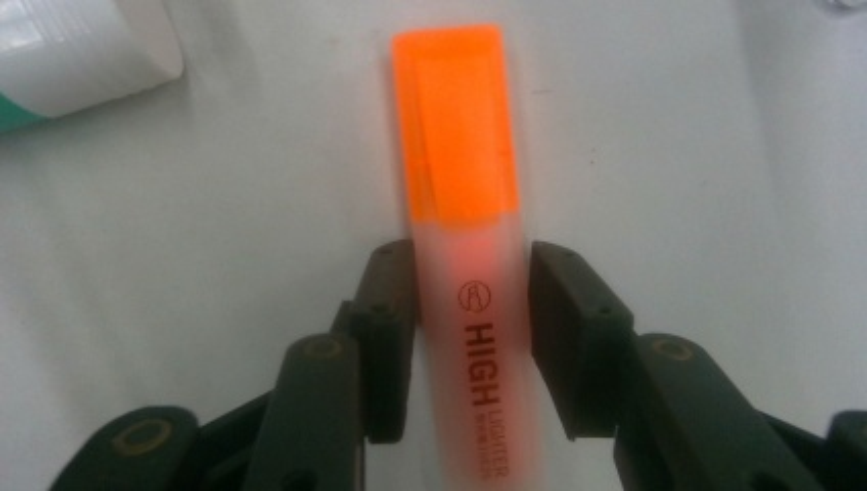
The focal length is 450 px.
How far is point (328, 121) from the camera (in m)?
0.10
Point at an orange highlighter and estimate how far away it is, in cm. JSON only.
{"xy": [450, 60], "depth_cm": 9.2}
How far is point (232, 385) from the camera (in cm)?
11.0
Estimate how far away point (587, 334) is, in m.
0.07
